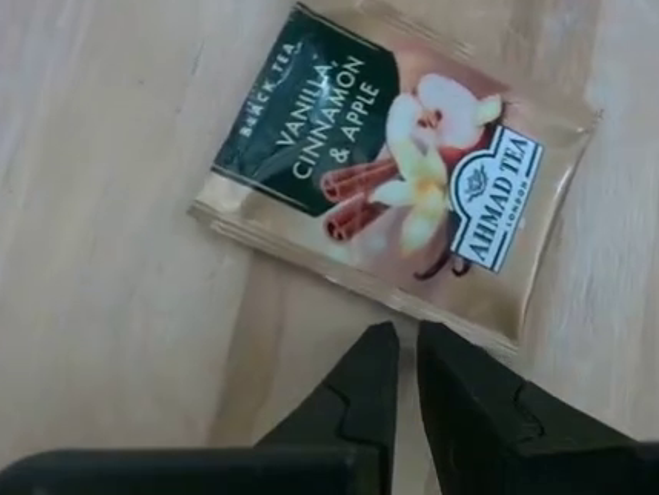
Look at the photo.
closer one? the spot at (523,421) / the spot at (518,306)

the spot at (523,421)

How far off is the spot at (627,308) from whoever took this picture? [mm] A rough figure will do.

107 mm

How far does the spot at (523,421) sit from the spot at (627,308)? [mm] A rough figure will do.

63 mm

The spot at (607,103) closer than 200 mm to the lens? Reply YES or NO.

YES

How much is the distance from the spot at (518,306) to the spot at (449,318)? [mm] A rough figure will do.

16 mm

